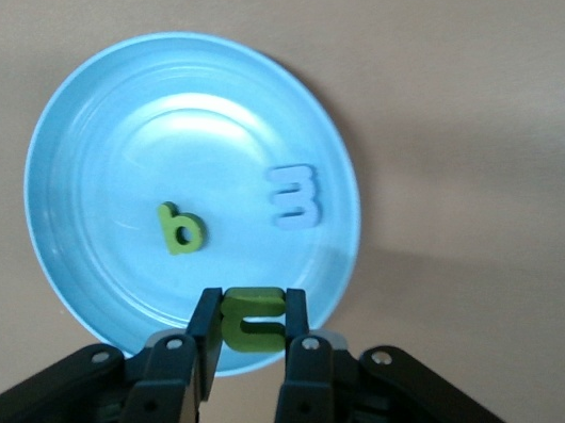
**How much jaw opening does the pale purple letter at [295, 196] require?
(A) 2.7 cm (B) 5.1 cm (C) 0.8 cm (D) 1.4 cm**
(A)

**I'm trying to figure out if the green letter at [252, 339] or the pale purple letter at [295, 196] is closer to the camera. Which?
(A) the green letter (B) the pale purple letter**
(A)

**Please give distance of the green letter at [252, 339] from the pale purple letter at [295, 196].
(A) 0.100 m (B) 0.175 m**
(A)

